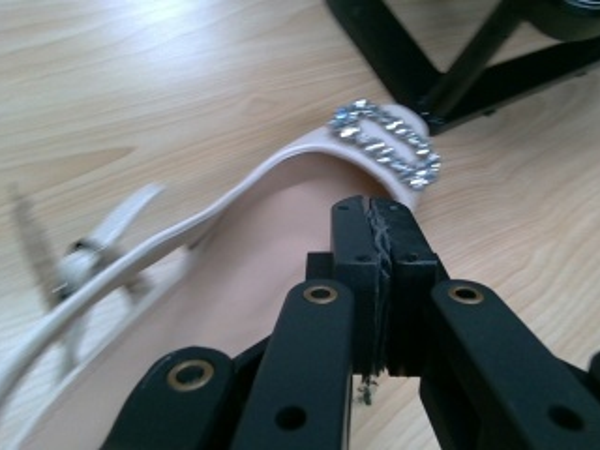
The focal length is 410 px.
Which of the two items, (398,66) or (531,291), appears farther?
(398,66)

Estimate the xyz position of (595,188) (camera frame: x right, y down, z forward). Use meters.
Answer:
(0.214, -0.027, 0.280)

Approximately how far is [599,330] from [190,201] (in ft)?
0.802

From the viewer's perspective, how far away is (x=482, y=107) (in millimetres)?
267

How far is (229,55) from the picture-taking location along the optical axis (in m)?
0.244

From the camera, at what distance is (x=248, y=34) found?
0.255m

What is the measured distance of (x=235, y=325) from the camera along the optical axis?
0.594 feet

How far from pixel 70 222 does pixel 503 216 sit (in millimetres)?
237

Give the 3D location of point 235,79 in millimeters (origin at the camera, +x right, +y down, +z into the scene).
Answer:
(-37, -84, 238)

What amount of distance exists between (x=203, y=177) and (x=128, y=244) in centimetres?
4.8

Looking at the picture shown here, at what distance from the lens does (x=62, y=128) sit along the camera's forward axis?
0.201m

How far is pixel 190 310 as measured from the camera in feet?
0.588

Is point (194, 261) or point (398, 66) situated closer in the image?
point (194, 261)

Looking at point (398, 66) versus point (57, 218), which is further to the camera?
point (398, 66)

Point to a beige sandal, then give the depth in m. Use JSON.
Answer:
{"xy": [239, 244], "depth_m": 0.194}

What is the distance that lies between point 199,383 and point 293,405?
0.050 ft

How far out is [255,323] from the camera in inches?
7.22

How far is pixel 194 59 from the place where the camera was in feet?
0.778
